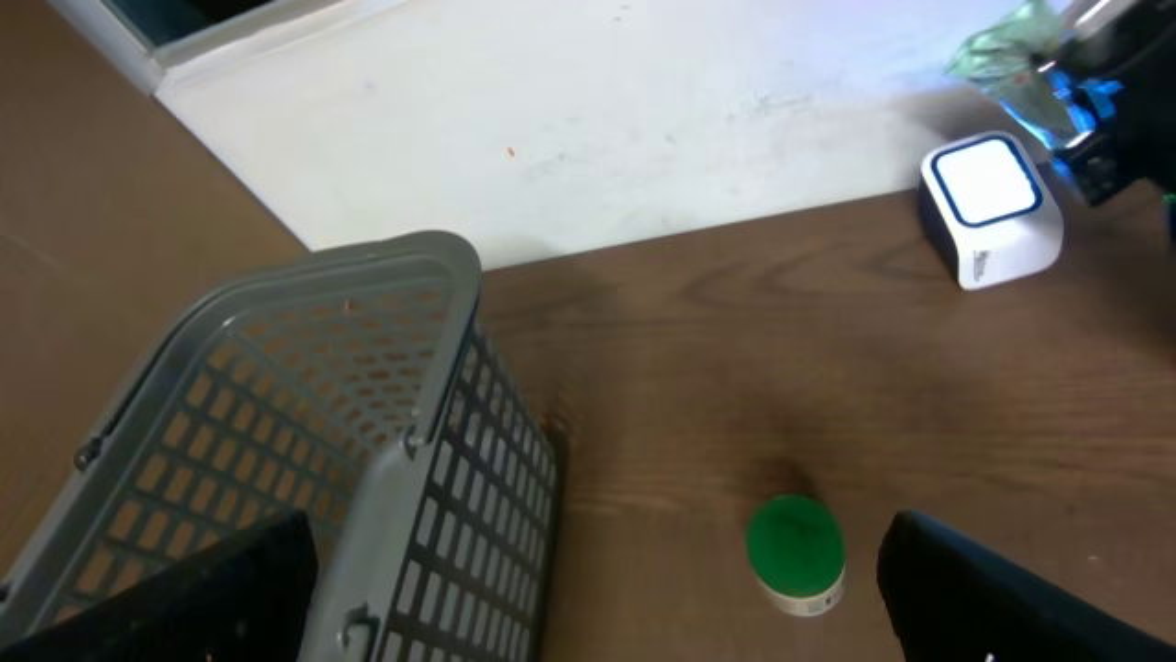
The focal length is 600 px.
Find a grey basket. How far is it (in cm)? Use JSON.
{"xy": [320, 401], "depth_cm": 57.9}
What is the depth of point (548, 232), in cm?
76.3
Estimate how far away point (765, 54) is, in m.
0.556
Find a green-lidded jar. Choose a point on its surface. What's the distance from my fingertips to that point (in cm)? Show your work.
Where the fingertips would meet: pixel (586, 543), depth ≈ 9.5 cm
Green-lidded jar: pixel (794, 534), depth ≈ 41.6 cm
Forward = object depth − fingertip depth = 41.6 − 9.5 = 32.1 cm
Right of the fingertips ≈ 14.2 cm
Down from the fingertips ≈ 10.8 cm
Distance = √(forward² + right² + down²) = √(32.1² + 14.2² + 10.8²) = 36.7 cm
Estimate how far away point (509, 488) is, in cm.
45.0
